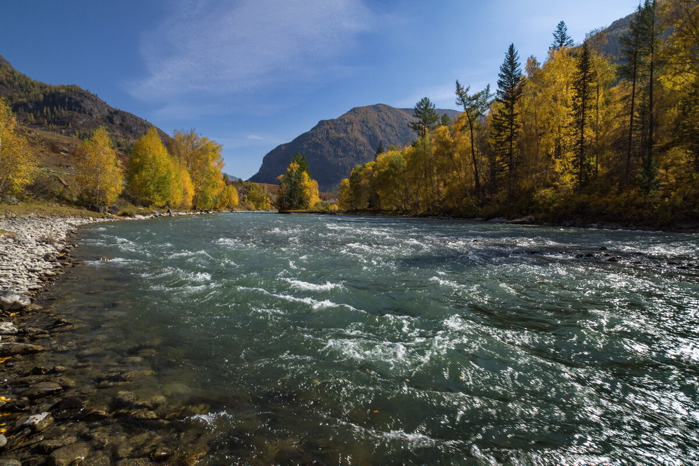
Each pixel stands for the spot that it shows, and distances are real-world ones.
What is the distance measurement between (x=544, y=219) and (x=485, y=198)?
12.9 m

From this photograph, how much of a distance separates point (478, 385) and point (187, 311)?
20.4 feet

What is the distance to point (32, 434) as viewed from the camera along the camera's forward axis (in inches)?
117

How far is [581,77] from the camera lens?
29359 millimetres

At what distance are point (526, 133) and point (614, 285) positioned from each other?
3226 centimetres

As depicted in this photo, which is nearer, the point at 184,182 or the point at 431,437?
the point at 431,437

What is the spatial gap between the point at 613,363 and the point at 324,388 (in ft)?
15.2

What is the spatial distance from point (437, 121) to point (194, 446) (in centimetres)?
6960

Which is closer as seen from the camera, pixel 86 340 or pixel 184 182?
pixel 86 340

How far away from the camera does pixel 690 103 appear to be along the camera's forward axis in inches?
920

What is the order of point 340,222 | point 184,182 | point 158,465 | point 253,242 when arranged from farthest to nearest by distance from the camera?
point 184,182 → point 340,222 → point 253,242 → point 158,465

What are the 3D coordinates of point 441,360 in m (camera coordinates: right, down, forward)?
(1.52, 2.10, 4.80)

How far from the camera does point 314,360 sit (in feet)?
15.7

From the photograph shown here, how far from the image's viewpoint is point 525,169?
33812 millimetres

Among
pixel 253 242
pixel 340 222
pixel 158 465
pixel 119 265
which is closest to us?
pixel 158 465

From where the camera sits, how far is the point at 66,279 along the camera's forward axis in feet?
29.8

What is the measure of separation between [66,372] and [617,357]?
8543mm

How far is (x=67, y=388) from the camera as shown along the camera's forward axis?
12.5 feet

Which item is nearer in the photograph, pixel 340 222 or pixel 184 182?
pixel 340 222

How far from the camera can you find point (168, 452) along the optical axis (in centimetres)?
283

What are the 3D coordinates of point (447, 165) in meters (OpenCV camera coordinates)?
(14.66, -10.05, 43.59)

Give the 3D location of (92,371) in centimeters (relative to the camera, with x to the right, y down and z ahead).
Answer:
(-371, 201, 421)

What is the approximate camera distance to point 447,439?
10.5 feet
